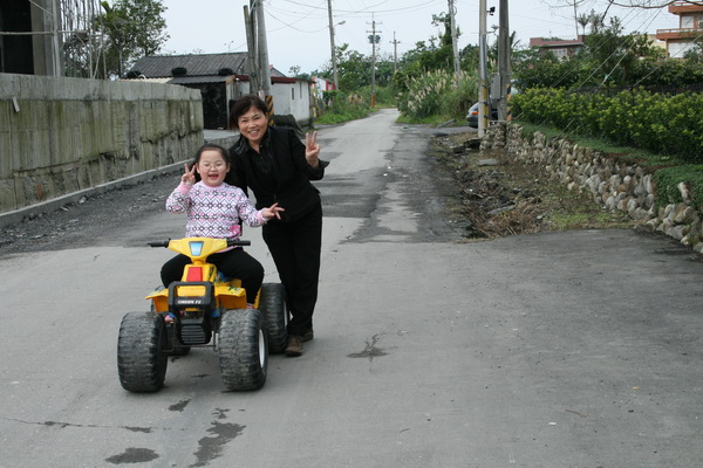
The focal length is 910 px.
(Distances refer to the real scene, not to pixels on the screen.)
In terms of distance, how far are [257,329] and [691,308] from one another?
3764 mm

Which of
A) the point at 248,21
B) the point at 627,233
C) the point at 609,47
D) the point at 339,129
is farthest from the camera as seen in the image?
the point at 339,129

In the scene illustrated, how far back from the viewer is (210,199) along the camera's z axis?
19.0ft

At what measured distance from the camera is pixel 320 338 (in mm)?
6734

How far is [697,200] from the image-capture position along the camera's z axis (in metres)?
9.45

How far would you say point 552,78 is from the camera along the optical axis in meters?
33.6

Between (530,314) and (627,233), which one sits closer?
(530,314)

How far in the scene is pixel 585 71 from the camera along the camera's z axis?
96.6 feet

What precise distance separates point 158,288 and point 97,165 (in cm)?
1320

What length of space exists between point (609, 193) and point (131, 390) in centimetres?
909

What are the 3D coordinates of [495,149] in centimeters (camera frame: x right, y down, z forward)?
(395, -234, 2503)

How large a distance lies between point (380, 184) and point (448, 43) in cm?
5260

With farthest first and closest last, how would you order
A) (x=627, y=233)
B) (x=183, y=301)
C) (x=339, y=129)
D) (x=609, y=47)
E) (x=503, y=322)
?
(x=339, y=129) > (x=609, y=47) > (x=627, y=233) > (x=503, y=322) > (x=183, y=301)

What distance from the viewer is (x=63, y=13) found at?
2070 cm

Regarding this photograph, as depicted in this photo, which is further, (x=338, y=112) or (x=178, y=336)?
(x=338, y=112)

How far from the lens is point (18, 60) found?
24.0m

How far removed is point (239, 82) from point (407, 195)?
28795 mm

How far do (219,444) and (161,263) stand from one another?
224 inches

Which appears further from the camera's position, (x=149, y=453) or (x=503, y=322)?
(x=503, y=322)

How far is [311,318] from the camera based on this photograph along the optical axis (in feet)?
21.3

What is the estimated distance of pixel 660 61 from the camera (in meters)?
30.0

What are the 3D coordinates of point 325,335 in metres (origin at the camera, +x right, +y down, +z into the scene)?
(-0.20, 0.76, 6.83)

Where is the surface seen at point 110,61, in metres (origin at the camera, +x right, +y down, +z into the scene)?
(-12.84, -9.22, 48.53)
